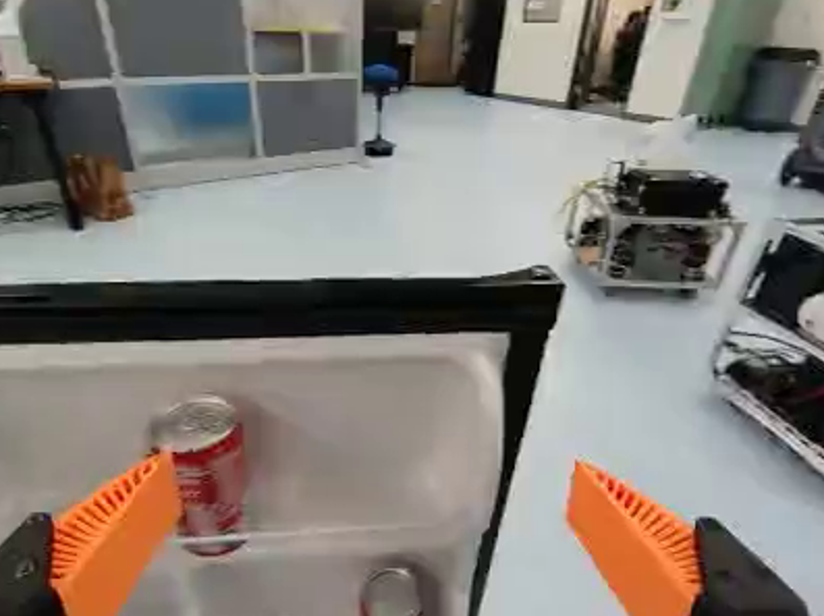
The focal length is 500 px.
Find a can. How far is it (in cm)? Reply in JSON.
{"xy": [200, 430], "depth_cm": 30.8}
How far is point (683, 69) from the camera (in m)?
5.890
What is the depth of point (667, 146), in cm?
202.3
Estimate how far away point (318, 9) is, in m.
3.464
